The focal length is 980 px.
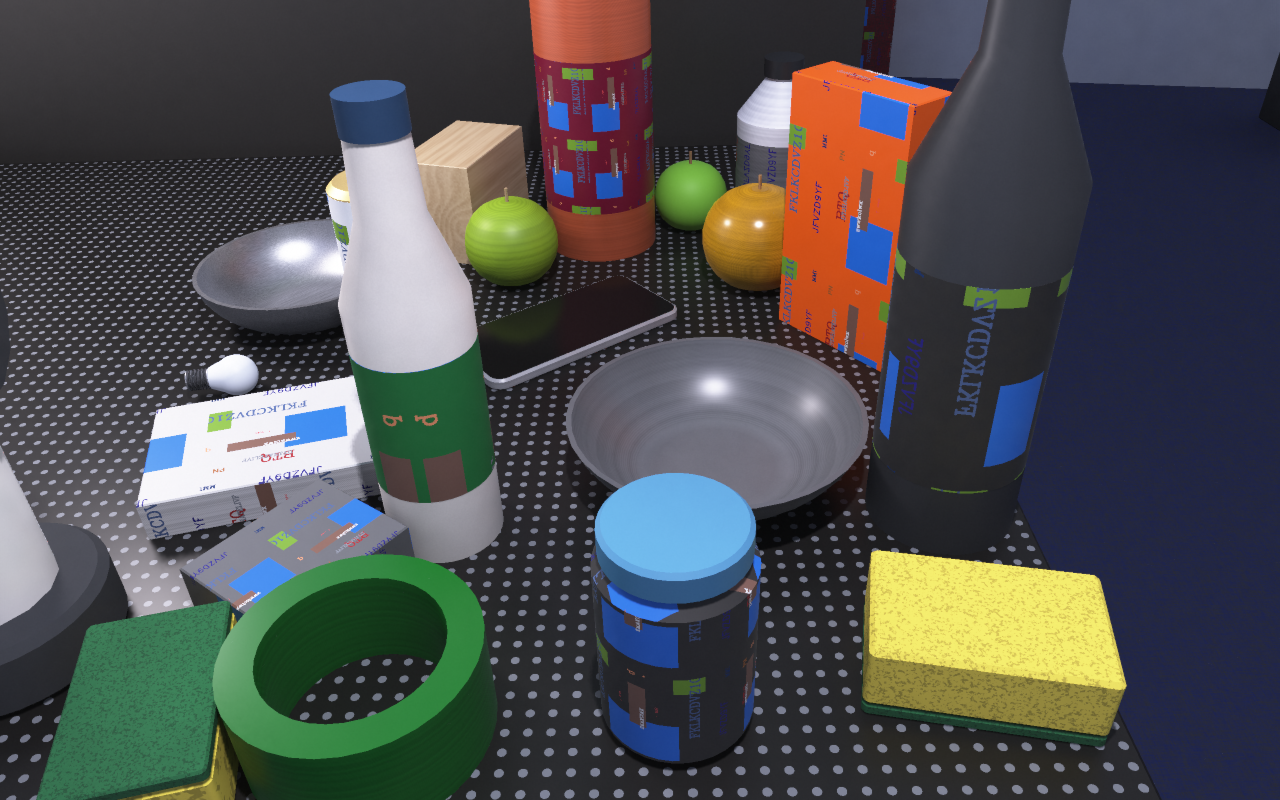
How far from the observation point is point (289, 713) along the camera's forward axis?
425 millimetres

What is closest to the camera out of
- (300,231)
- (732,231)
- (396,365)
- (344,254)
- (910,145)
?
(396,365)

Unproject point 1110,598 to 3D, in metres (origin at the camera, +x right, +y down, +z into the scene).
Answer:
(0.661, 0.279, 1.382)

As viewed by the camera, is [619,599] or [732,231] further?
[732,231]

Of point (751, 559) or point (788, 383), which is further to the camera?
point (788, 383)

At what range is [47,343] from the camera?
27.61 inches

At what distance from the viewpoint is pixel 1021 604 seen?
41.5 centimetres

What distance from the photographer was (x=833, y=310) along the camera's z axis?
2.133 ft

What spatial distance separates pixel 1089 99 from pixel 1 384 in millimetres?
3434

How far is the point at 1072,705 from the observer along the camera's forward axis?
1.277 ft

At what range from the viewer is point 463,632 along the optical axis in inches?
15.66

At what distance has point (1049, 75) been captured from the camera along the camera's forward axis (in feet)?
1.256

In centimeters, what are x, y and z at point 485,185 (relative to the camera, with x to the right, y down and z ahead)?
(-12.1, -16.8, 77.2)

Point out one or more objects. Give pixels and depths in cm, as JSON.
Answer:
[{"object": "jar", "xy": [676, 615], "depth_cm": 34.8}, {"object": "bowl", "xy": [276, 279], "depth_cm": 75.4}]

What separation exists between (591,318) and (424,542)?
0.247 meters

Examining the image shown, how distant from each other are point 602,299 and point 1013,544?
0.338 m

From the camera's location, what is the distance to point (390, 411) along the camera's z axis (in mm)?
450

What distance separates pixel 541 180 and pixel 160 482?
507mm
